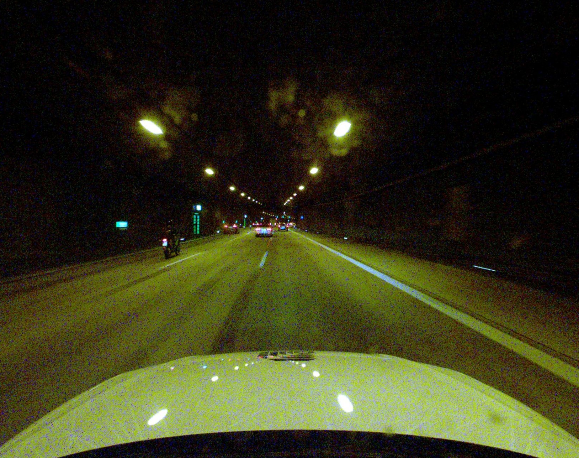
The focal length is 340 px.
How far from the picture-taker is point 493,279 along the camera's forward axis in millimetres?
9180

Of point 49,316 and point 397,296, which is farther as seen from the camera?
point 397,296

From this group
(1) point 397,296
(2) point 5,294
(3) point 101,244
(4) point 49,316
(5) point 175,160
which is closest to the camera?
(4) point 49,316

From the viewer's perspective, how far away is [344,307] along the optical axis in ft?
20.6

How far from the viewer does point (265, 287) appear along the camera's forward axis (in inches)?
327

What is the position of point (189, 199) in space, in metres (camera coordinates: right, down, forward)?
(-10.51, -3.11, 35.80)

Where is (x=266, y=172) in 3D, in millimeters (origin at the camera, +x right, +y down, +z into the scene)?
(-1622, -3882, 23653)

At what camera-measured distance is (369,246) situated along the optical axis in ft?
72.2

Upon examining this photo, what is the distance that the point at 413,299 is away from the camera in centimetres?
689

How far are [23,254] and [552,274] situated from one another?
1663cm

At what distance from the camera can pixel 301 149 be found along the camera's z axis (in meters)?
18.8

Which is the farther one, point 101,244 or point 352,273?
point 101,244

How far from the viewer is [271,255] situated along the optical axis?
649 inches

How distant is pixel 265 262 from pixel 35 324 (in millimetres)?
8958

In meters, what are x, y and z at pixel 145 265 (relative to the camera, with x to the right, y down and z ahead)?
(-5.49, 1.36, 13.05)

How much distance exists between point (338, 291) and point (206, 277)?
4.11 metres

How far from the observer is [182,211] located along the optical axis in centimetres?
3318

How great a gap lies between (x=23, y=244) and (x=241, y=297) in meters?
10.2

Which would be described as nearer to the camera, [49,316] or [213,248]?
[49,316]

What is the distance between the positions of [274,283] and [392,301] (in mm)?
3094

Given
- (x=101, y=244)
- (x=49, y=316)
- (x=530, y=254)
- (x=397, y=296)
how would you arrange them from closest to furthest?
(x=49, y=316) < (x=397, y=296) < (x=530, y=254) < (x=101, y=244)

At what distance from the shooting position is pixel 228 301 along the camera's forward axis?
6.81 meters

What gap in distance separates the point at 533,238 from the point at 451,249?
14.3 feet
